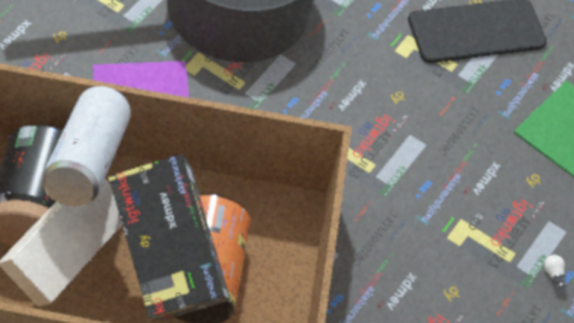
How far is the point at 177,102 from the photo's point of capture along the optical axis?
1295 mm

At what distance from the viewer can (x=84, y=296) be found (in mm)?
1297

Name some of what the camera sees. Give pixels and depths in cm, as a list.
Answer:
- box (61, 246): 121.8 cm
- can (87, 147): 119.6 cm

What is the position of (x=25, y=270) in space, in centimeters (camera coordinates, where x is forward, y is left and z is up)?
(119.4, 23.8, -10.0)

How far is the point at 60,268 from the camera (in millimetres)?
1213

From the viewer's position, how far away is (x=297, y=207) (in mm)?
1381

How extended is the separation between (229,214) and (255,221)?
85mm

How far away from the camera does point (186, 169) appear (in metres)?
1.179

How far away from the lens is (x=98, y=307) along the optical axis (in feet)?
4.242

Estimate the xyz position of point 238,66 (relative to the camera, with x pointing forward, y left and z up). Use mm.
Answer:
(1473, 54, 106)

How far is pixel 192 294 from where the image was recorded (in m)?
1.161

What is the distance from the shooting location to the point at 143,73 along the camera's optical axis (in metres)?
1.449
